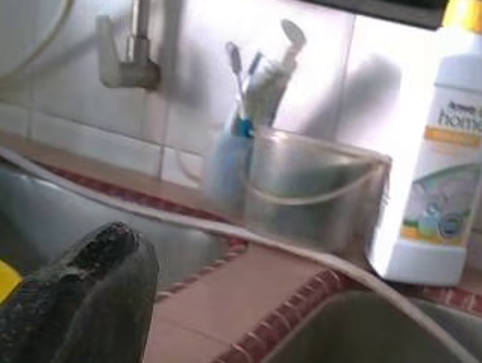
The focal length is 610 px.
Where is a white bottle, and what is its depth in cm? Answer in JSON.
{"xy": [452, 101], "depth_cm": 45.2}
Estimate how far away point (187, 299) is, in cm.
40.3
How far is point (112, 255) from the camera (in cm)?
8.4
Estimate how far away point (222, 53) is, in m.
0.614
